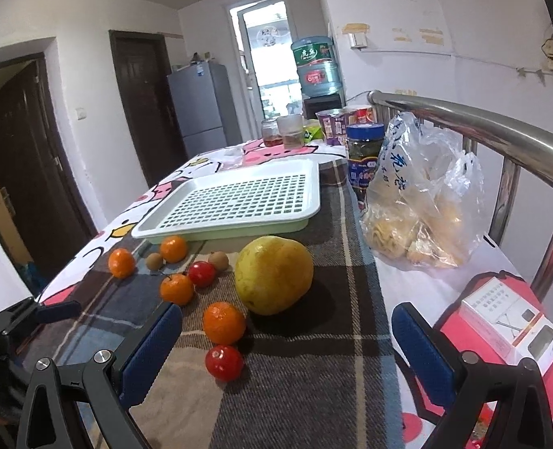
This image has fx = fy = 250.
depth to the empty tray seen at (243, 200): 45.2 centimetres
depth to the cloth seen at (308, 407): 13.8 centimetres
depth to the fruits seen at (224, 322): 18.8 centimetres
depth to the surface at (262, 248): 20.9 centimetres
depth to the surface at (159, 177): 219.7 centimetres
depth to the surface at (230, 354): 16.5 centimetres
